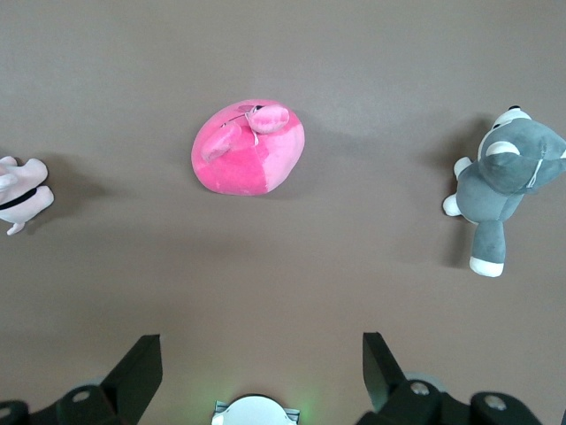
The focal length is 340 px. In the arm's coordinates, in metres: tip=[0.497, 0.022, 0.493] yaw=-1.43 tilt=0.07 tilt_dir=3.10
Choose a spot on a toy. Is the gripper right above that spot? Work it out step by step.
Toy: at (248, 146)
Spot straight below the gripper: (280, 197)
Gap right in the picture ≈ -0.039 m
Gap up in the picture ≈ 0.094 m
Picture right, in the arm's axes = (cos(yaw), sin(yaw)) = (cos(-1.43), sin(-1.43)) = (0.140, -0.990)
Picture up, in the arm's axes = (-sin(yaw), cos(yaw)) = (0.990, 0.140)
Move = gap right × picture right + gap up × picture up = -0.039 × (0.140, -0.990) + 0.094 × (0.990, 0.140) = (0.088, 0.052) m
Target = tip + move = (0.497, 0.022) + (0.088, 0.052) = (0.585, 0.074) m
Distance to move = √(0.088² + 0.052²) = 0.102 m
Lined up (within 0.02 m)? 0.102 ≥ 0.02, so no
